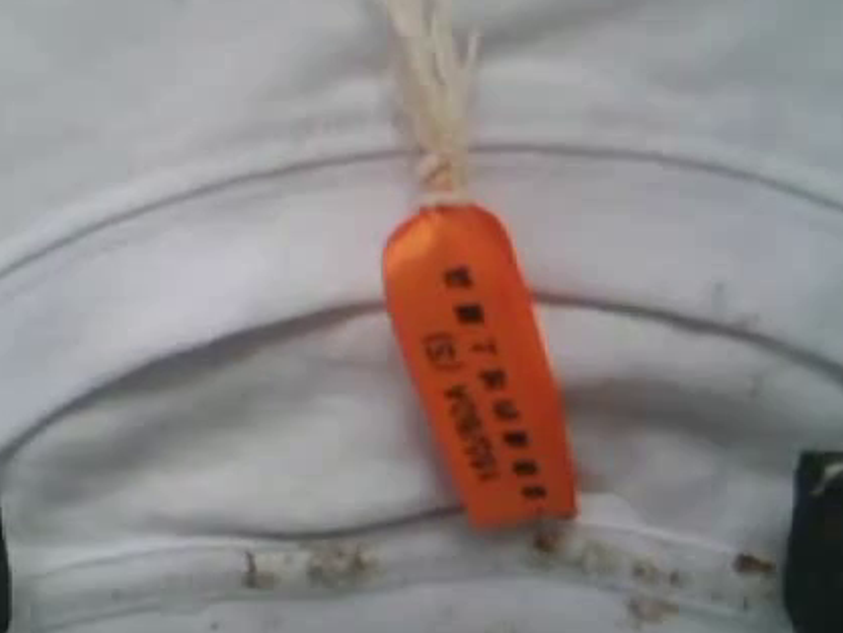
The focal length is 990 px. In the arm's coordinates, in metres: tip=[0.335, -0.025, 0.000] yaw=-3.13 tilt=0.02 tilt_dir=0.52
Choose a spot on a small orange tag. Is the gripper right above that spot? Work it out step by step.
Small orange tag: at (479, 364)
Going straight down, the gripper lands at: (397, 499)
Error right in the picture ≈ 0.009 m
Error up in the picture ≈ 0.024 m
Picture right, in the arm's axes = (cos(yaw), sin(yaw)) = (cos(-3.13), sin(-3.13)) = (-1.000, -0.012)
Picture up, in the arm's axes = (-sin(yaw), cos(yaw)) = (0.012, -1.000)
Move = error right * picture right + error up * picture up = 0.009 * (-1.000, -0.012) + 0.024 * (0.012, -1.000) = (-0.009, -0.024) m
New position = tip + move = (0.335, -0.025) + (-0.009, -0.024) = (0.326, -0.049) m
Length of the move = sqrt((-0.009)^2 + (-0.024)^2) = 0.026 m
Lined up (within 0.02 m)? 0.026 >= 0.02, so no
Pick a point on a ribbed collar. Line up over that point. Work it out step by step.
Ribbed collar: at (246, 589)
Going straight down, the gripper lands at: (397, 499)
Error right in the picture ≈ -0.020 m
Error up in the picture ≈ -0.016 m
Picture right, in the arm's axes = (cos(yaw), sin(yaw)) = (cos(-3.13), sin(-3.13)) = (-1.000, -0.012)
Picture up, in the arm's axes = (-sin(yaw), cos(yaw)) = (0.012, -1.000)
Move = error right * picture right + error up * picture up = -0.020 * (-1.000, -0.012) + (-0.016) * (0.012, -1.000) = (0.020, 0.016) m
New position = tip + move = (0.335, -0.025) + (0.020, 0.016) = (0.355, -0.009) m
Length of the move = sqrt(0.020^2 + 0.016^2) = 0.026 m
Lined up already (within 0.02 m)? 0.026 >= 0.02, so no
